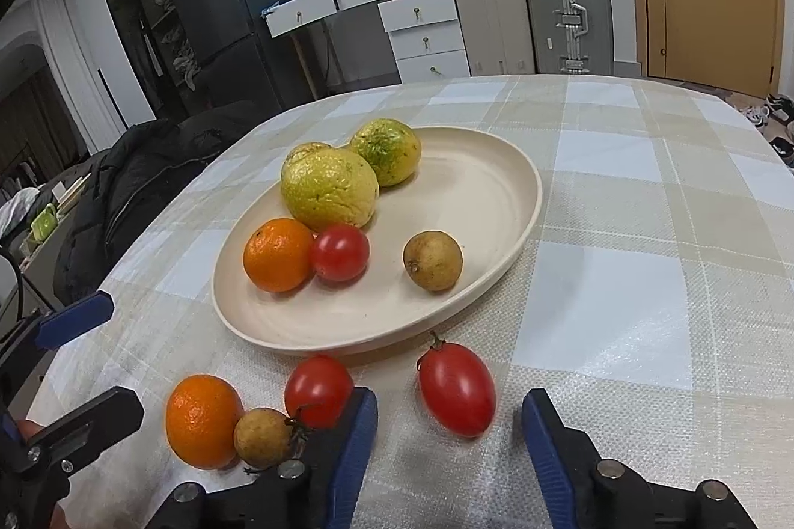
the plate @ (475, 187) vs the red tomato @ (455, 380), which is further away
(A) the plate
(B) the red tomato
A
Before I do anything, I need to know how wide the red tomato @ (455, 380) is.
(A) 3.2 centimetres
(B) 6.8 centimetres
A
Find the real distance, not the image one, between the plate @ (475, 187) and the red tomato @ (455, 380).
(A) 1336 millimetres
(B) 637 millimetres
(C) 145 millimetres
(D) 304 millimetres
C
